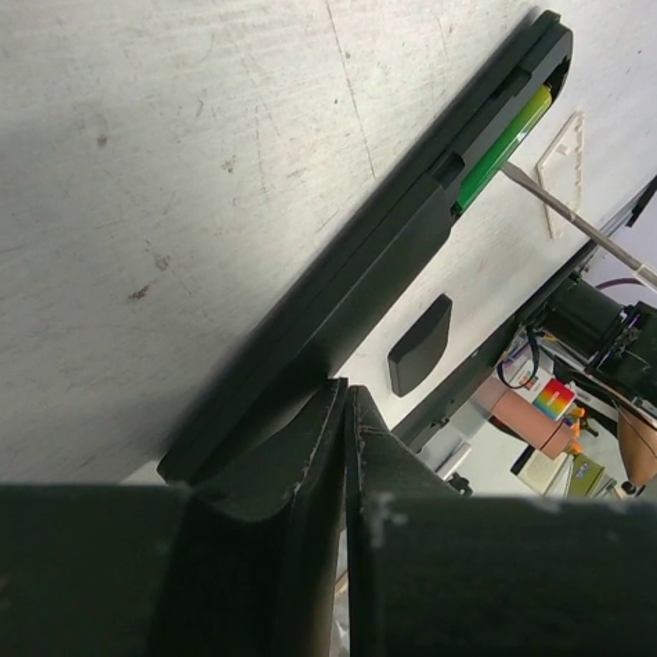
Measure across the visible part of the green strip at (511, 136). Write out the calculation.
True span ≈ 3.7 cm
Endpoints: (457, 203), (550, 90)
Apparent span = sqrt((550 - 457)^2 + (203 - 90)^2) = 146 px
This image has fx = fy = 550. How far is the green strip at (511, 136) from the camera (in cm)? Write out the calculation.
Depth = focal length * true span / apparent span = 550 * 3.7 / 146 = 13.9 cm
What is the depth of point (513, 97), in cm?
13.0
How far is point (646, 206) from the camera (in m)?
0.732
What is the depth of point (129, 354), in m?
0.097
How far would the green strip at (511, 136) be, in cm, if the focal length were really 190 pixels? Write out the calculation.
Depth = focal length * true span / apparent span = 190 * 3.7 / 146 = 4.8 cm
